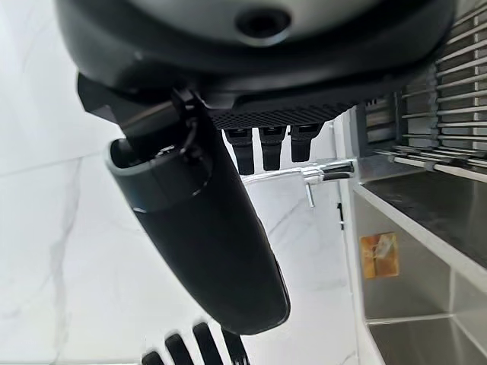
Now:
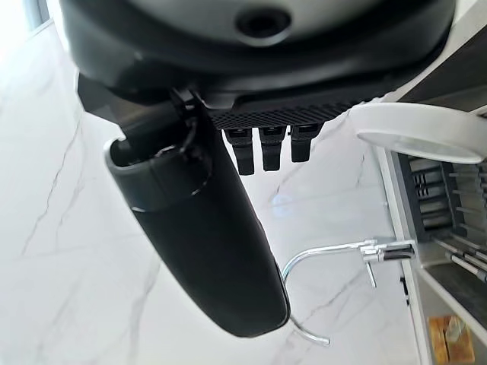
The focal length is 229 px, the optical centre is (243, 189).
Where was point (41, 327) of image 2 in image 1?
out of view
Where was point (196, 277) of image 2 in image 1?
on the gripper
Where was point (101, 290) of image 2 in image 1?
[8, 234]
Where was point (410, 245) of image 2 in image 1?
[351, 163]
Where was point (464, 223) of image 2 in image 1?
[408, 134]
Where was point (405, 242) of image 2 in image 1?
[347, 160]
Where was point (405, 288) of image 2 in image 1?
[341, 214]
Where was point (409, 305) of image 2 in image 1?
[343, 229]
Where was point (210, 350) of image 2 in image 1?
[147, 287]
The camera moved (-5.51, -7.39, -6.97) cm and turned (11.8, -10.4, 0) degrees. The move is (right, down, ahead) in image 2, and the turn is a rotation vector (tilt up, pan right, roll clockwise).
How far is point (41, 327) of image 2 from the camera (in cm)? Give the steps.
Match in image 1: out of view, so can't triangulate
Estimated depth ≈ 83.3 cm
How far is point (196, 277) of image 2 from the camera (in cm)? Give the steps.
Match in image 1: it moves with the camera, so can't triangulate
Estimated depth ≈ 6.8 cm
